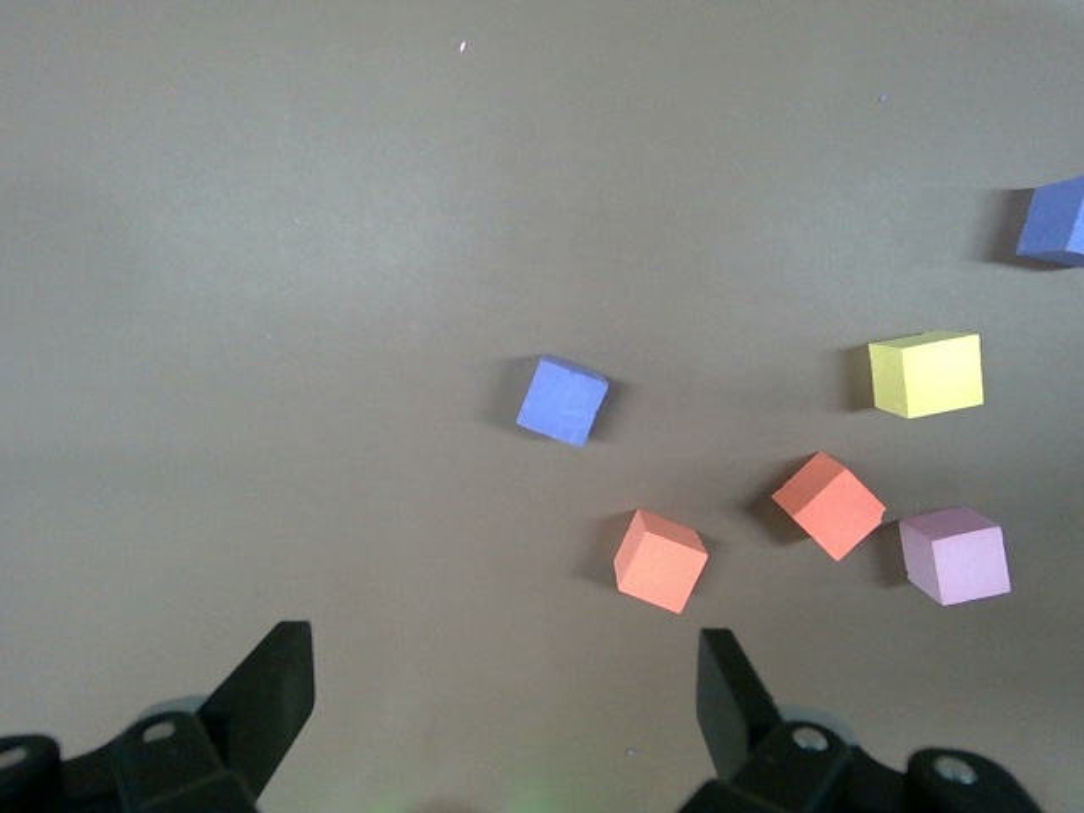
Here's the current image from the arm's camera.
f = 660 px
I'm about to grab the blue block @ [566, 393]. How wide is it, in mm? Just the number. 59
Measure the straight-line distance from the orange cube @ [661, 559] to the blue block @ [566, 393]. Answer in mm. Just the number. 166
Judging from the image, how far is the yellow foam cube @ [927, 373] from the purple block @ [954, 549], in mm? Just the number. 157
